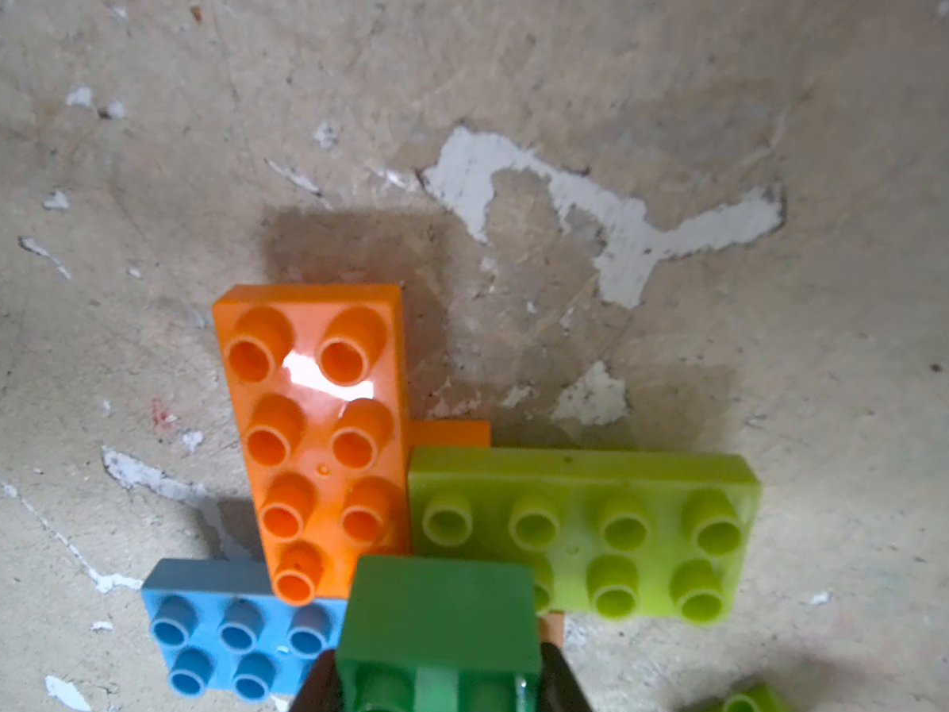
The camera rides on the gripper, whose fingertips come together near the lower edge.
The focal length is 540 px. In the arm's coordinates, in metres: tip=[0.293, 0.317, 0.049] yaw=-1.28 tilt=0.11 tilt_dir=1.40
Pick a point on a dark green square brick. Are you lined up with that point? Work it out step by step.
Dark green square brick: at (437, 673)
Spot straight below the gripper: (433, 677)
Gap right in the image: about 0.001 m
Gap up in the image: about 0.011 m
Image right, in the arm's axes = (cos(yaw), sin(yaw)) = (cos(-1.28), sin(-1.28)) = (0.287, -0.958)
Image up, in the arm's axes = (-sin(yaw), cos(yaw)) = (0.958, 0.287)
Move = gap right * image right + gap up * image up = 0.001 * (0.287, -0.958) + 0.011 * (0.958, 0.287) = (0.011, 0.002) m
Goal = tip + move = (0.293, 0.317) + (0.011, 0.002) = (0.304, 0.319) m
Distance to move = sqrt(0.011^2 + 0.002^2) = 0.011 m
Lined up (within 0.02 m)? 0.011 < 0.02, so yes
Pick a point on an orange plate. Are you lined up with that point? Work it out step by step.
Orange plate: at (314, 427)
Spot straight below the gripper: (433, 677)
Gap right in the image: about -0.025 m
Gap up in the image: about 0.037 m
Image right, in the arm's axes = (cos(yaw), sin(yaw)) = (cos(-1.28), sin(-1.28)) = (0.287, -0.958)
Image up, in the arm's axes = (-sin(yaw), cos(yaw)) = (0.958, 0.287)
Move = gap right * image right + gap up * image up = -0.025 * (0.287, -0.958) + 0.037 * (0.958, 0.287) = (0.028, 0.035) m
Goal = tip + move = (0.293, 0.317) + (0.028, 0.035) = (0.321, 0.352) m
Distance to move = sqrt(0.028^2 + 0.035^2) = 0.045 m
Lined up (within 0.02 m)? 0.045 >= 0.02, so no
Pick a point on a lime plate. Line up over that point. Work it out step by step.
Lime plate: at (579, 529)
Spot straight below the gripper: (433, 677)
Gap right in the image: about 0.025 m
Gap up in the image: about 0.020 m
Image right, in the arm's axes = (cos(yaw), sin(yaw)) = (cos(-1.28), sin(-1.28)) = (0.287, -0.958)
Image up, in the arm's axes = (-sin(yaw), cos(yaw)) = (0.958, 0.287)
Move = gap right * image right + gap up * image up = 0.025 * (0.287, -0.958) + 0.020 * (0.958, 0.287) = (0.026, -0.018) m
Goal = tip + move = (0.293, 0.317) + (0.026, -0.018) = (0.319, 0.299) m
Distance to move = sqrt(0.026^2 + (-0.018)^2) = 0.032 m
Lined up before the move (within 0.02 m)? 0.032 >= 0.02, so no
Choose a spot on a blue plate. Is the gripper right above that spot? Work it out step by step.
Blue plate: at (232, 633)
Spot straight below the gripper: (433, 677)
Gap right in the image: about -0.048 m
Gap up in the image: about -0.015 m (as if seen from straight overhead; perspective puts the point's pixel above the landing spot)
Image right, in the arm's axes = (cos(yaw), sin(yaw)) = (cos(-1.28), sin(-1.28)) = (0.287, -0.958)
Image up, in the arm's axes = (-sin(yaw), cos(yaw)) = (0.958, 0.287)
Move = gap right * image right + gap up * image up = -0.048 * (0.287, -0.958) + (-0.015) * (0.958, 0.287) = (-0.028, 0.042) m
Goal = tip + move = (0.293, 0.317) + (-0.028, 0.042) = (0.265, 0.359) m
Distance to move = sqrt((-0.028)^2 + 0.042^2) = 0.050 m
Lined up (within 0.02 m)? 0.050 >= 0.02, so no
